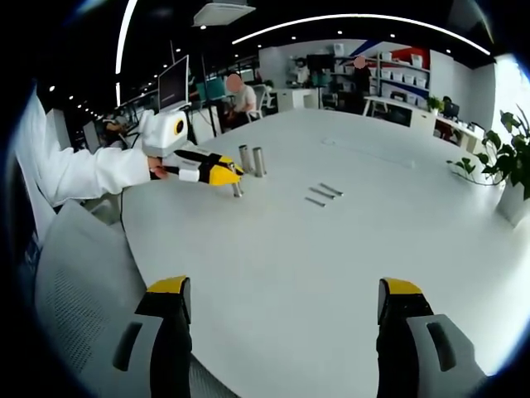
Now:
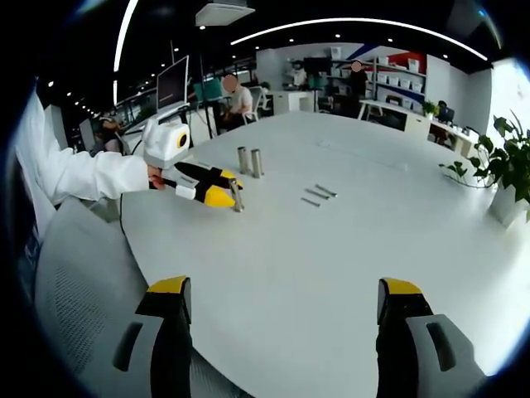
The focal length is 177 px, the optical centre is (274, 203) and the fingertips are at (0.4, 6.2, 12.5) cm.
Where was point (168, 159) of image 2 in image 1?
[166, 146]
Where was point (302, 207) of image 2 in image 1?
[307, 207]
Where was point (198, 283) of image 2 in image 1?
[197, 283]
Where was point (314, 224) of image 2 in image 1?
[318, 224]
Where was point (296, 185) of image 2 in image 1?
[300, 183]
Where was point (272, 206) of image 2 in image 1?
[274, 205]
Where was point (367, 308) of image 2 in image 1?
[369, 308]
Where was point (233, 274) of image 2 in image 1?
[233, 275]
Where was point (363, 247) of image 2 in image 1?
[369, 249]
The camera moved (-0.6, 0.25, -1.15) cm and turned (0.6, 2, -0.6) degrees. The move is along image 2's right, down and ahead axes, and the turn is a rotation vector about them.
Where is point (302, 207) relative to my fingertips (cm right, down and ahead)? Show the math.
Match in image 1: (307, 207)
Lens distortion: small
Without the rotation = (307, 207) rotated by (-0.6, -2, 0.6) degrees = (301, 209)
Shift in y = 209 - 207 = 2 px, too small to triangulate
Estimated depth: about 30.8 cm
Right of the camera = (x - centre x) * depth / focal length = (302 - 274) * 30.8 / 177 = 4.9 cm
Down from the camera = (y - centre y) * depth / focal length = (207 - 203) * 30.8 / 177 = 0.7 cm
Offset = (right, down, depth) - fingertips = (4.9, 0.7, 30.8) - (0.4, 6.2, 12.5) = (4.5, -5.5, 18.3) cm
If I closed now, would that point be between the fingertips? no
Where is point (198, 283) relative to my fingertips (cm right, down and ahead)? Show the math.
Match in image 1: (197, 283)
Lens distortion: large, but it has little effect on this depth
Without the rotation = (197, 283) rotated by (-0.6, -2, 0.6) degrees = (188, 286)
Shift in x = 188 - 198 = -10 px
Pixels from centre = 188 - 274 = -86 px
Depth = (focal length * move right - pixels from centre * move ahead) / shift = (177 * (-0.6) - (-86) * (-1.15)) / (-10) = (-106.2 - 98.9) / (-10) = -205.1 / (-10) = 20.5 cm
Right of the camera: about -10.4 cm
Down from the camera: about 10.8 cm
Offset = (right, down, depth) - fingertips = (-10.4, 10.8, 20.5) - (0.4, 6.2, 12.5) = (-10.8, 4.6, 8.0) cm
If I closed now, would that point be between the fingertips? no
